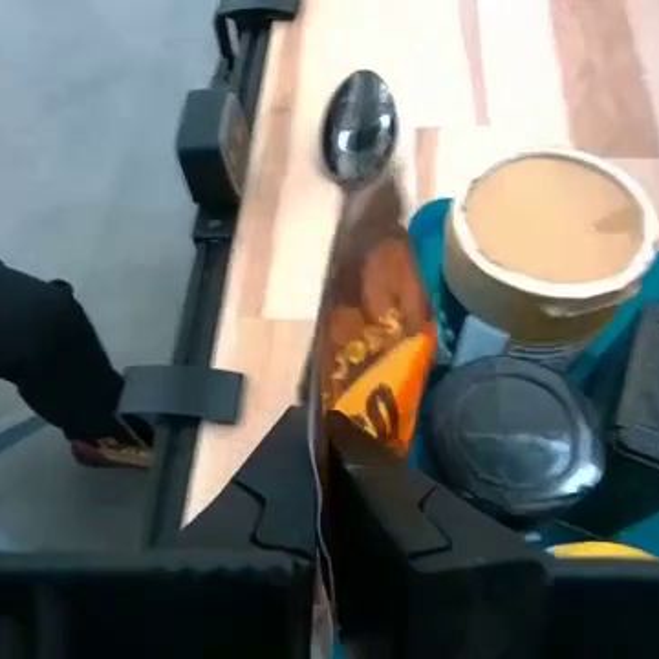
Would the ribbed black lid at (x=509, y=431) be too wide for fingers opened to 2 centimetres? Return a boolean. true
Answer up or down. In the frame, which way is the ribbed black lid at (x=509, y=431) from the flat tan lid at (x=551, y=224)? down
